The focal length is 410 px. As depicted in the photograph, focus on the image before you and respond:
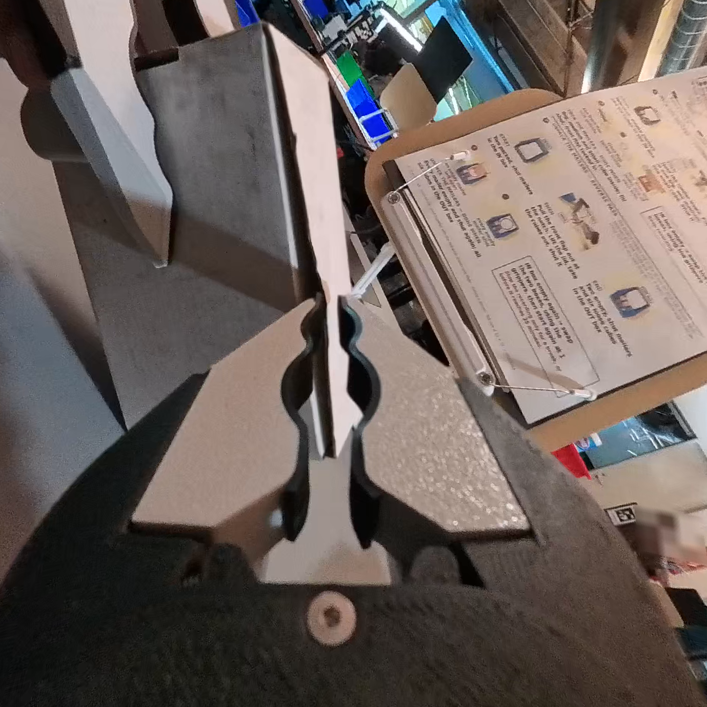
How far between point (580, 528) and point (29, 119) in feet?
0.668

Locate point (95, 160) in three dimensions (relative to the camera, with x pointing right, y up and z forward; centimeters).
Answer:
(-8.7, 6.5, 13.1)

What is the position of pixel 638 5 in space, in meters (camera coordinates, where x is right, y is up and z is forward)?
(2.101, 2.587, 3.044)

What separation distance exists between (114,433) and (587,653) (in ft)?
0.666

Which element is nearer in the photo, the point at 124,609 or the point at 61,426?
the point at 124,609

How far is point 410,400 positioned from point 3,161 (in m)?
0.252

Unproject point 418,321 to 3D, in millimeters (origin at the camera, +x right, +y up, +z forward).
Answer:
(678, 360, 4411)

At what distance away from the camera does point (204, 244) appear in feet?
0.484

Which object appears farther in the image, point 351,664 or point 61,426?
point 61,426

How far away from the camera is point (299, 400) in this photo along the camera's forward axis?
10.6 cm

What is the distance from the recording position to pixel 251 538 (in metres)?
0.069

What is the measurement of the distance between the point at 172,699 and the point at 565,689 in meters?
0.042

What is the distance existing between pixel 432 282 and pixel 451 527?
32.4 cm

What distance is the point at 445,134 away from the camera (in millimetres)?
428

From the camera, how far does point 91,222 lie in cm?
15.7

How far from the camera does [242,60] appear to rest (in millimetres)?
123

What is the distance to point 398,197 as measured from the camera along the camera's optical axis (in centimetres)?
39.2

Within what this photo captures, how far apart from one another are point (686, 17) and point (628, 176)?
3.444 metres

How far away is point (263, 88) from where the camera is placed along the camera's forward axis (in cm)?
12.5

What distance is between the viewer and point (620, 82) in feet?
12.947
